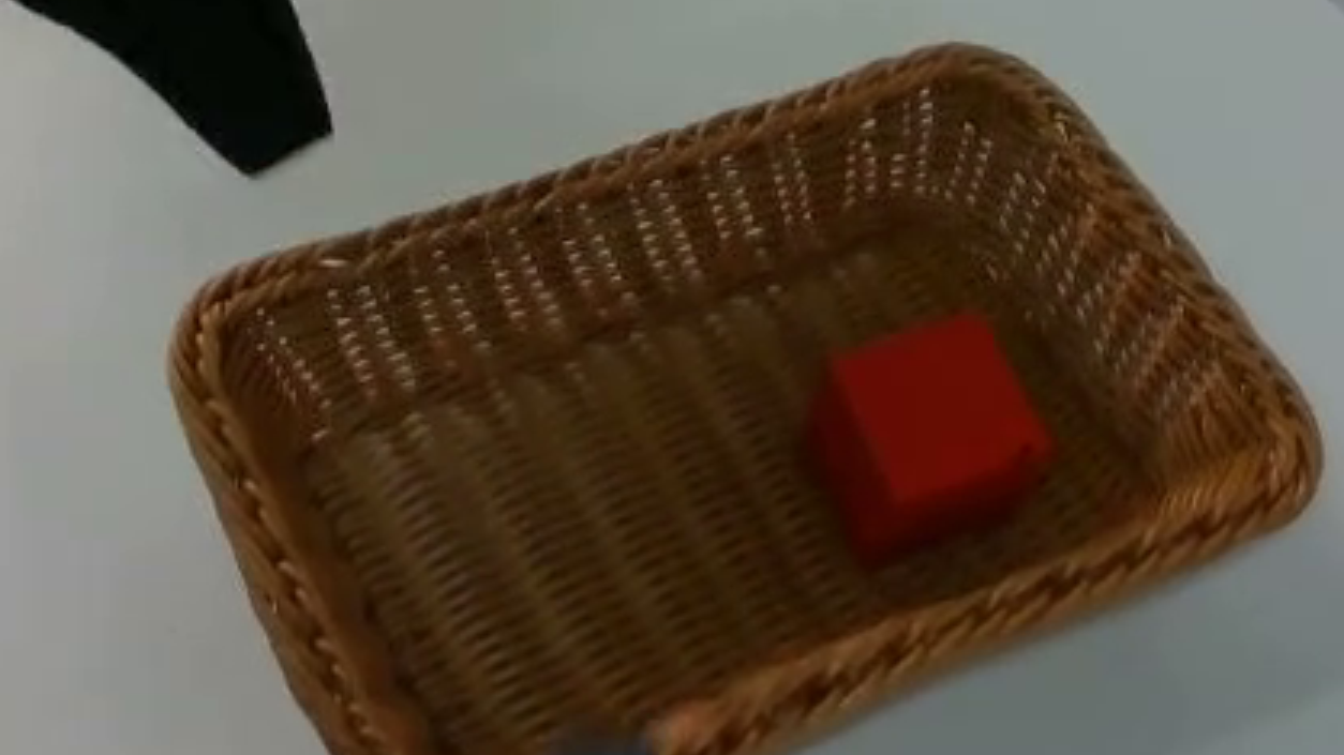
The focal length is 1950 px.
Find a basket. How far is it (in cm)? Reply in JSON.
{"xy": [496, 425], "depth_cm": 60.1}
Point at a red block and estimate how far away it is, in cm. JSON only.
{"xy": [924, 435], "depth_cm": 55.0}
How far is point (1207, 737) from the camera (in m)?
0.58
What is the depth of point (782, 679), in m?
0.51
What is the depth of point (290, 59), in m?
0.40
